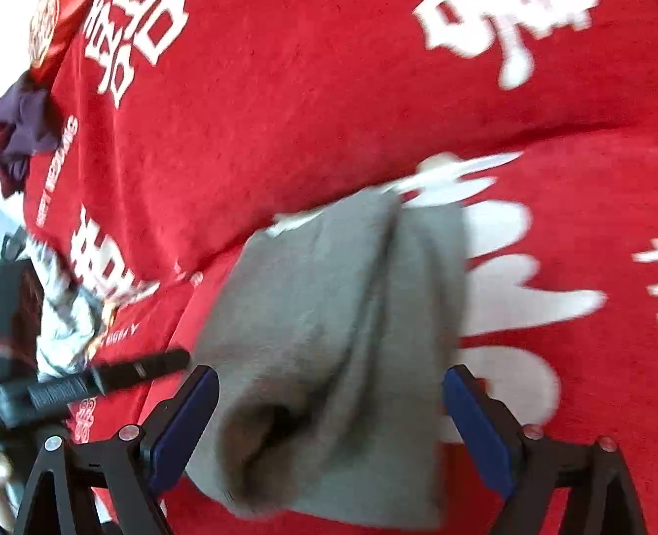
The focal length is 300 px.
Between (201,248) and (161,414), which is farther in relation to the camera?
(201,248)

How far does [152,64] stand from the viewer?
275 mm

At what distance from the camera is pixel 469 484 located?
11.3 centimetres

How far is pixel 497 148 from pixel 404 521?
322 mm

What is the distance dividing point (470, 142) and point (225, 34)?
0.274 metres

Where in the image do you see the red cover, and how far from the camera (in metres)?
(288, 98), 0.253 metres

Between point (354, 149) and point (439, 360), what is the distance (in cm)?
19.6

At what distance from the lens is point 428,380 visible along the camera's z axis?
6.11 inches

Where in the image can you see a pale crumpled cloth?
(61, 305)

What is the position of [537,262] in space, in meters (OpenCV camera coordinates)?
(0.141, -0.005, 0.170)

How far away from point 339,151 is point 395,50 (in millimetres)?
109

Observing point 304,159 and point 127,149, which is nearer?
point 304,159

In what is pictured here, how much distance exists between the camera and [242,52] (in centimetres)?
24.5

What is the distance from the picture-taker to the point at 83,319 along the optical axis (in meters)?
0.661

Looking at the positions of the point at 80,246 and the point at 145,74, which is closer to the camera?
the point at 145,74

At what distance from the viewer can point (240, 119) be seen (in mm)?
283

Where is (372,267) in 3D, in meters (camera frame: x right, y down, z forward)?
(0.031, 0.000, 0.214)

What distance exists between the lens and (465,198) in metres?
0.253

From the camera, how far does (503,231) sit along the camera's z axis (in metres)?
0.204
